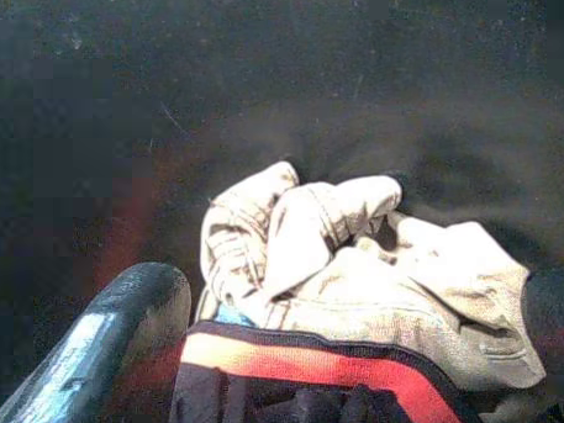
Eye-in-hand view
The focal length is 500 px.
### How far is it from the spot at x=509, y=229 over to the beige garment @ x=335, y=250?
I'd say 8.1 cm.

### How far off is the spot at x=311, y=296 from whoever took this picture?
Depth: 23.1 cm.

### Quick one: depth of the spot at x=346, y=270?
23.4 cm.

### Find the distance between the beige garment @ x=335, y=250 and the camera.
It's roughly 24.3 cm from the lens.

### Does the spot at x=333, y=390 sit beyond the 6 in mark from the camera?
yes

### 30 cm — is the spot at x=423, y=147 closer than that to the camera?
yes

